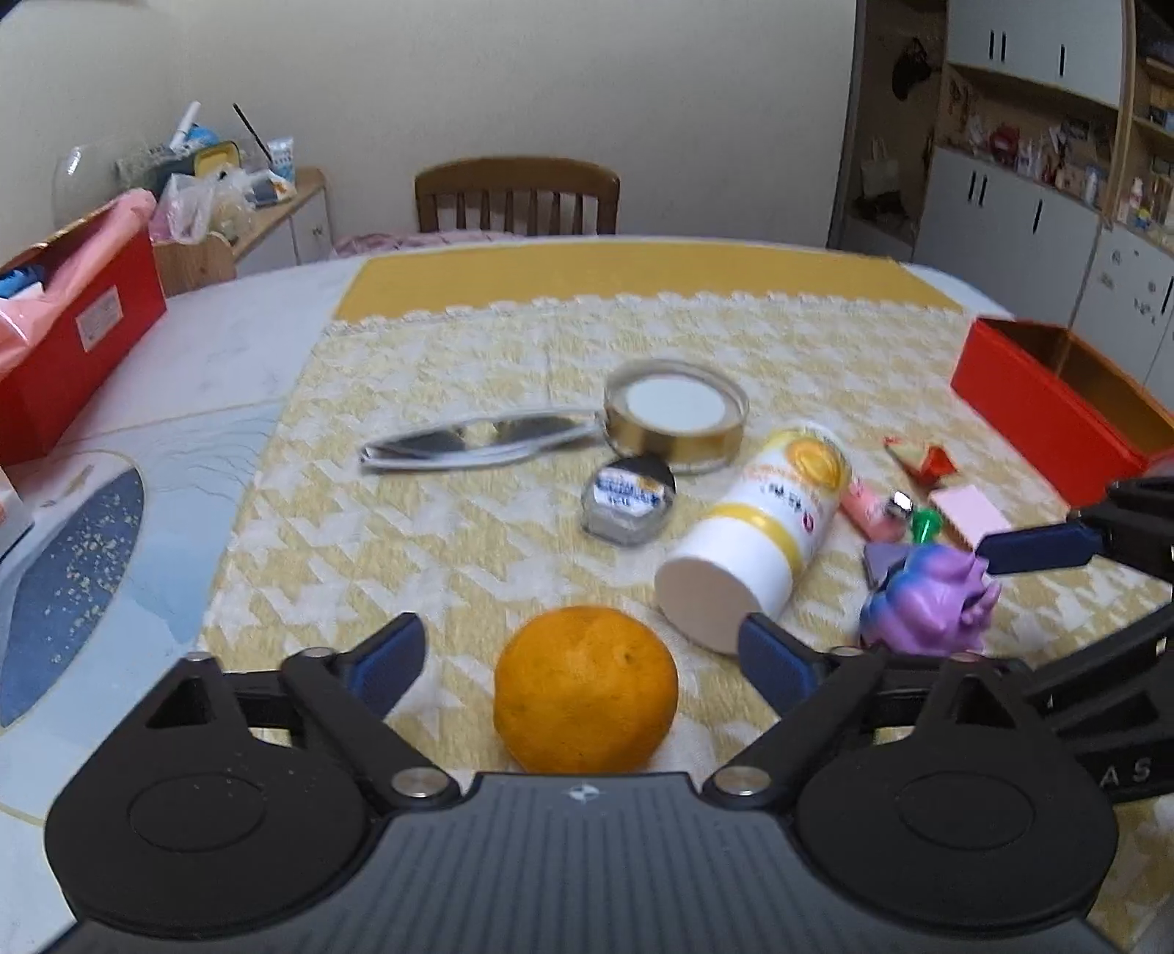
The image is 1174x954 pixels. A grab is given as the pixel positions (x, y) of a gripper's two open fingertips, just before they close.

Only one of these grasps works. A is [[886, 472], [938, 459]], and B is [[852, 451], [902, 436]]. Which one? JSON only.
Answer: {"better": "A", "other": "slips"}

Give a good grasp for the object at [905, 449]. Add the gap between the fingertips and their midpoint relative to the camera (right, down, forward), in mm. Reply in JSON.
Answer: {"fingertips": [[883, 462], [963, 477]], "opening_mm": 58, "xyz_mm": [199, -11, 275]}

